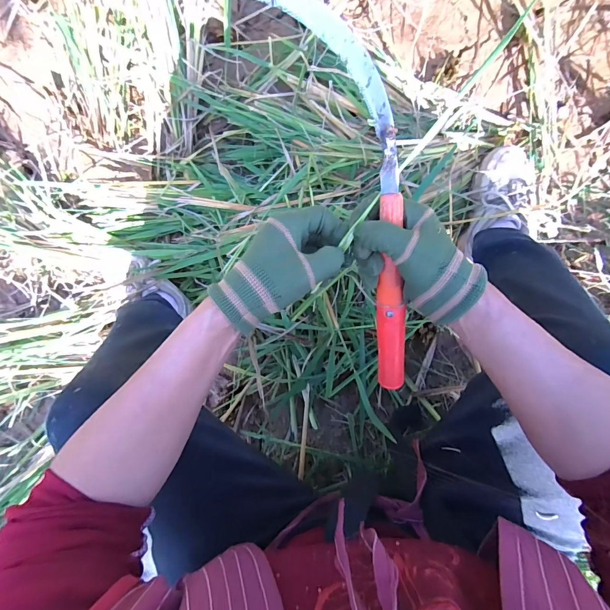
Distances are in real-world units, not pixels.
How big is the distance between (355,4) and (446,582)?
0.950 m

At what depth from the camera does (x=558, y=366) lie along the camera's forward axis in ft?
0.824

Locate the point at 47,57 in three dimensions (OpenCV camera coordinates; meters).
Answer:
(-0.555, -0.533, 0.733)

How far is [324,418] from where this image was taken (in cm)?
61.6

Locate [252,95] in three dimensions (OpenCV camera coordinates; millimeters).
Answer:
(-101, -404, 660)

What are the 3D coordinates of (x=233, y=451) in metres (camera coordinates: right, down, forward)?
(-0.080, 0.163, 0.392)

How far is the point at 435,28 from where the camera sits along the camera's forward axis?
2.259ft

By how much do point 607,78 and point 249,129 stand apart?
69.5cm

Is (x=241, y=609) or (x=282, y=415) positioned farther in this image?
(x=282, y=415)

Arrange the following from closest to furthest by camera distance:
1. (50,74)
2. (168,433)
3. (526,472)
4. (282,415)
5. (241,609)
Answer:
(241,609) → (168,433) → (526,472) → (282,415) → (50,74)

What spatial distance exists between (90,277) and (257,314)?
0.581 m

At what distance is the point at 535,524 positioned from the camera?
32.0 centimetres

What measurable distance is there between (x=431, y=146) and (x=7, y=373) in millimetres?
879

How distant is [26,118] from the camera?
2.412ft

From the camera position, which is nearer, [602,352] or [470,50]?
[602,352]

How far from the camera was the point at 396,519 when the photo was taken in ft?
1.226

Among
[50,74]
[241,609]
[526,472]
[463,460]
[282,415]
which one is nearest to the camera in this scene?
[241,609]

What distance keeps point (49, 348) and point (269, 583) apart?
2.126 feet

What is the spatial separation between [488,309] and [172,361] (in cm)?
24.0

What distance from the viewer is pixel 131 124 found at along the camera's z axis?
2.391 feet

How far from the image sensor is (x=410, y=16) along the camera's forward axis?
70.5 centimetres

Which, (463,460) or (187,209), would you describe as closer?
(463,460)

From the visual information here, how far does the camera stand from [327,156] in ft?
2.087
